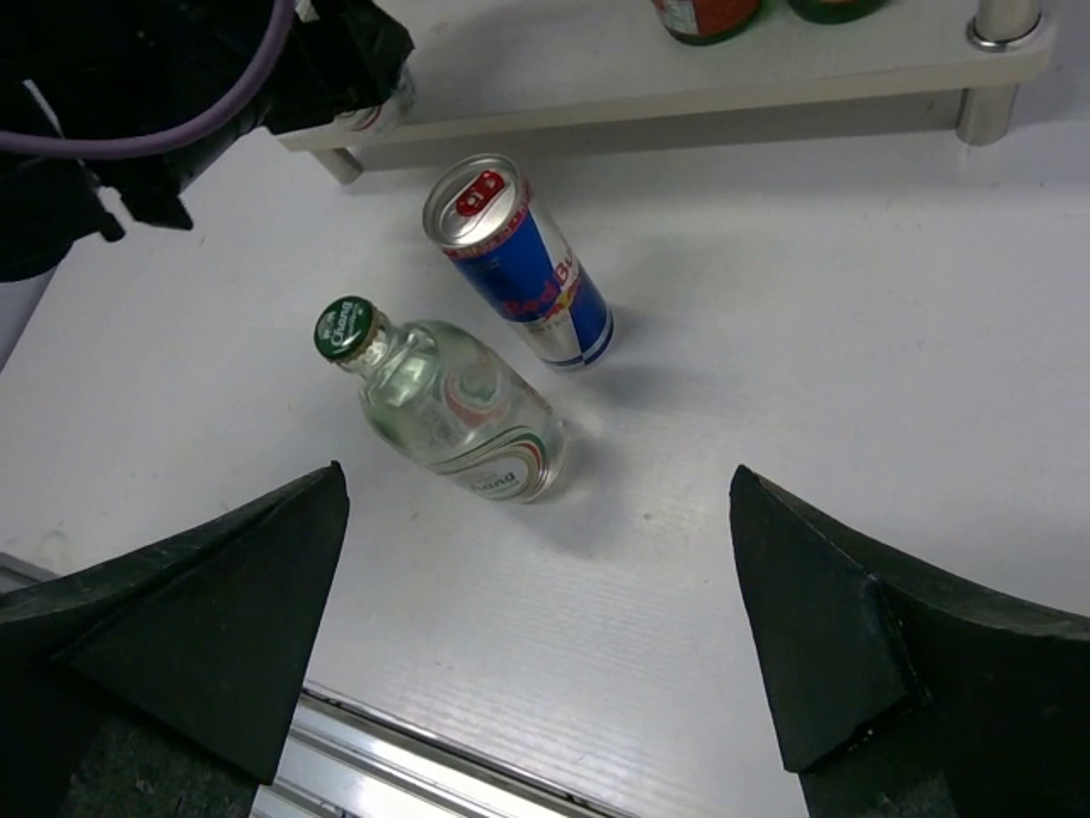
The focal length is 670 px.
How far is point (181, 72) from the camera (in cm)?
28.3
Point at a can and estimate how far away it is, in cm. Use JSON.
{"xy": [486, 220], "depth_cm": 29.6}
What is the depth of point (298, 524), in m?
0.124
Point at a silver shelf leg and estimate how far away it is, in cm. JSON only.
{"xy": [1005, 24], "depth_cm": 29.7}
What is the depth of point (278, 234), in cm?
57.3
